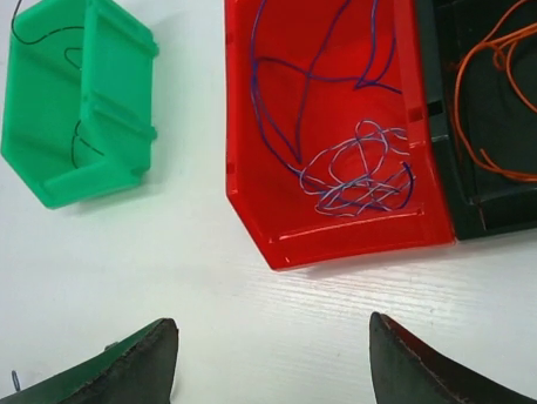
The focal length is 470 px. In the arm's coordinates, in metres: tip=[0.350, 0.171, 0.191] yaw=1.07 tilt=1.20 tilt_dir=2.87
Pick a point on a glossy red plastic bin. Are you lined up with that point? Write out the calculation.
Glossy red plastic bin: pixel (294, 236)
Spot straight below the gripper: (415, 354)
Gap right in the image ≈ -0.055 m
Gap up in the image ≈ 0.070 m
Image right, in the arm's axes = (cos(yaw), sin(yaw)) = (cos(1.07), sin(1.07)) = (0.480, 0.877)
Image up, in the arm's axes = (-sin(yaw), cos(yaw)) = (-0.877, 0.480)
Move = gap right · image right + gap up · image up = -0.055 · (0.480, 0.877) + 0.070 · (-0.877, 0.480) = (-0.088, -0.015) m
Target = tip + move = (0.350, 0.171) + (-0.088, -0.015) = (0.262, 0.156) m
Length of the move = √((-0.088)² + (-0.015)²) = 0.089 m
Lined up (within 0.02 m)? 0.089 ≥ 0.02, so no
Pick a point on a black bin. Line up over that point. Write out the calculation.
Black bin: pixel (456, 11)
Spot straight below the gripper: (415, 354)
Gap right in the image ≈ 0.051 m
Gap up in the image ≈ 0.215 m
Image right, in the arm's axes = (cos(yaw), sin(yaw)) = (cos(1.07), sin(1.07)) = (0.480, 0.877)
Image up, in the arm's axes = (-sin(yaw), cos(yaw)) = (-0.877, 0.480)
Move = gap right · image right + gap up · image up = 0.051 · (0.480, 0.877) + 0.215 · (-0.877, 0.480) = (-0.164, 0.148) m
Target = tip + move = (0.350, 0.171) + (-0.164, 0.148) = (0.186, 0.319) m
Length of the move = √((-0.164)² + 0.148²) = 0.221 m
Lined up to begin with (within 0.02 m)? 0.221 ≥ 0.02, so no
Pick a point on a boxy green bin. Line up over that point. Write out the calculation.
Boxy green bin: pixel (60, 145)
Spot straight below the gripper: (415, 354)
Gap right in the image ≈ -0.318 m
Gap up in the image ≈ 0.215 m
Image right, in the arm's axes = (cos(yaw), sin(yaw)) = (cos(1.07), sin(1.07)) = (0.480, 0.877)
Image up, in the arm's axes = (-sin(yaw), cos(yaw)) = (-0.877, 0.480)
Move = gap right · image right + gap up · image up = -0.318 · (0.480, 0.877) + 0.215 · (-0.877, 0.480) = (-0.341, -0.176) m
Target = tip + move = (0.350, 0.171) + (-0.341, -0.176) = (0.009, -0.005) m
Length of the move = √((-0.341)² + (-0.176)²) = 0.384 m
Lined up to begin with (within 0.02 m)? 0.384 ≥ 0.02, so no
